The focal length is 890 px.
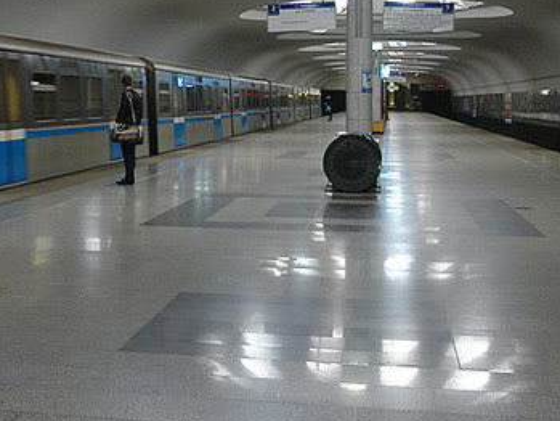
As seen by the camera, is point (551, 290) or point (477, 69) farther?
point (477, 69)

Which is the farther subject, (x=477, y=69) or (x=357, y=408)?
(x=477, y=69)

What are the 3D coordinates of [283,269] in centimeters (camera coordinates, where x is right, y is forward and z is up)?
(1, 794, -50)

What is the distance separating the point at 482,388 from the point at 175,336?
6.16 ft

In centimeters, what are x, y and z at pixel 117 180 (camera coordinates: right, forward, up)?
(-288, 1553, 52)

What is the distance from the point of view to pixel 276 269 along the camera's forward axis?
26.0 ft

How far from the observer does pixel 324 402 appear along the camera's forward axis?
4.63 metres

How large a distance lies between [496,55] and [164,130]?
2495 centimetres

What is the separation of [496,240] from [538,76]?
98.4ft

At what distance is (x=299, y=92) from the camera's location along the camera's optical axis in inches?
2299

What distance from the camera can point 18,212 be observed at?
11.1 meters

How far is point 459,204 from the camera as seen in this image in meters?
13.0

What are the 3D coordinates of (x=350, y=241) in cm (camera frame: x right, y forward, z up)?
(71, 947, -31)

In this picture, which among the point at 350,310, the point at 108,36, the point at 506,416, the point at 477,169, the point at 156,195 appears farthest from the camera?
the point at 108,36

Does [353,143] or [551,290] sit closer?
[551,290]

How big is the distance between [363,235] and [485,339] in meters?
4.09

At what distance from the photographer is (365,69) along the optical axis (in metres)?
14.5

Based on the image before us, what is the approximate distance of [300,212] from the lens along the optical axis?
38.3ft

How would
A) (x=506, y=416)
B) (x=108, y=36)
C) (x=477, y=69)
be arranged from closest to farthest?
(x=506, y=416), (x=108, y=36), (x=477, y=69)

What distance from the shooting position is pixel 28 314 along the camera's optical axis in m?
6.18

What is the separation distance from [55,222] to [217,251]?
262 cm

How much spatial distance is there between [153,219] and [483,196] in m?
5.70

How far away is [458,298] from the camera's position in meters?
7.03
